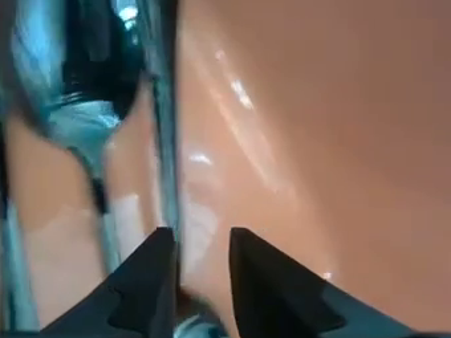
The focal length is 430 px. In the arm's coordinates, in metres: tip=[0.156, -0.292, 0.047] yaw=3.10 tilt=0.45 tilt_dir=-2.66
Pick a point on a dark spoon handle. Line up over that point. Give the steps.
Dark spoon handle: at (159, 133)
Going straight down, the gripper lands at: (143, 211)
Offset right in the image ≈ 0.005 m
Offset up in the image ≈ 0.027 m
Image right, in the arm's axes = (cos(yaw), sin(yaw)) = (cos(3.10), sin(3.10)) = (-0.999, 0.042)
Image up, in the arm's axes = (-sin(yaw), cos(yaw)) = (-0.042, -0.999)
Move = offset right · image right + offset up · image up = 0.005 · (-0.999, 0.042) + 0.027 · (-0.042, -0.999) = (-0.006, -0.027) m
New position = tip + move = (0.156, -0.292) + (-0.006, -0.027) = (0.150, -0.319) m
Length of the move = √((-0.006)² + (-0.027)²) = 0.028 m
Already lined up (within 0.02 m)? 0.028 ≥ 0.02, so no
